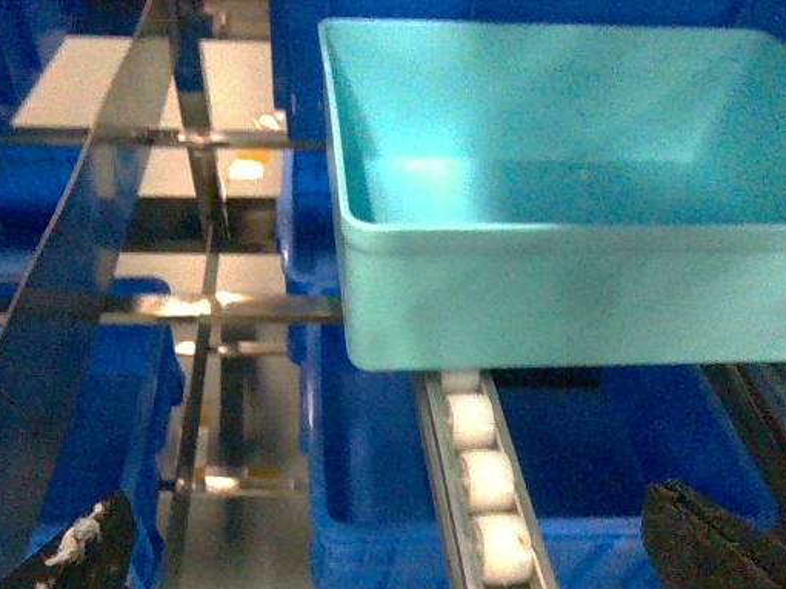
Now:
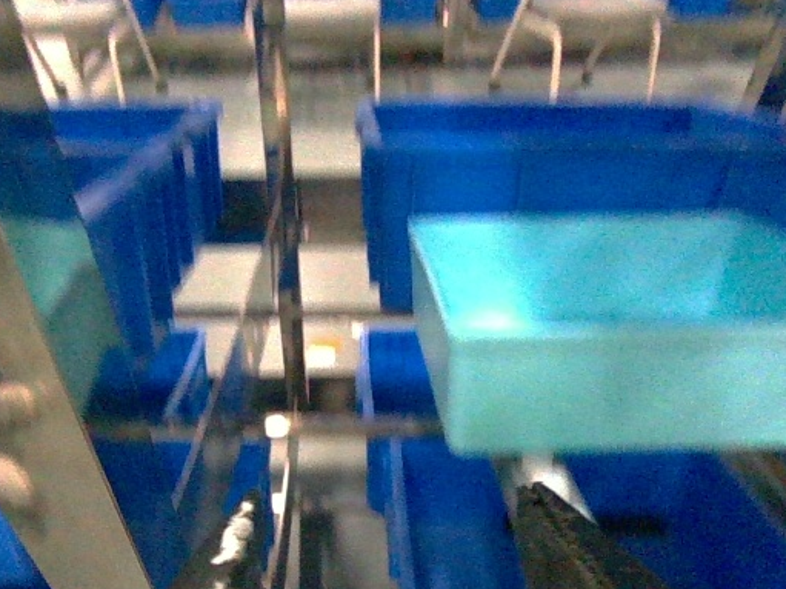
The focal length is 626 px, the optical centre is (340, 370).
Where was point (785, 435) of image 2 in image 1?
[767, 350]
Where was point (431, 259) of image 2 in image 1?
[345, 81]
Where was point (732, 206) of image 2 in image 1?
[755, 12]
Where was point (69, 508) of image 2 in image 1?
out of view
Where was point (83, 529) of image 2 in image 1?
out of view
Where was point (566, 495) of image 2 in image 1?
[493, 430]
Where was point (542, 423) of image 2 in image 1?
[471, 338]
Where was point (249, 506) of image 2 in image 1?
on the gripper
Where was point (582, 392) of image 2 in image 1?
[526, 304]
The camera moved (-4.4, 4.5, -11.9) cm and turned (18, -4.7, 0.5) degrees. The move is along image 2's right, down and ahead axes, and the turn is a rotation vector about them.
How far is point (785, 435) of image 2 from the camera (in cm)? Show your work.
Match in image 1: (767, 350)
Lens distortion: small
Corrected for the turn = (767, 350) rotated by (-18, 4.7, -0.5) degrees = (868, 552)
Shift in y = 552 - 435 = 117 px
Pixels from centre = 552 - 370 = 182 px
Depth = (focal length * move down - pixels from centre * move ahead) / shift = (626 * 4.5 - 182 * (-11.9)) / 117 = (2817 - (-2165.8)) / 117 = 4982.8 / 117 = 42.6 cm
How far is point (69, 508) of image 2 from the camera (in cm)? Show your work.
Match in image 1: out of view, so can't triangulate
Depth by eye: about 19.2 cm
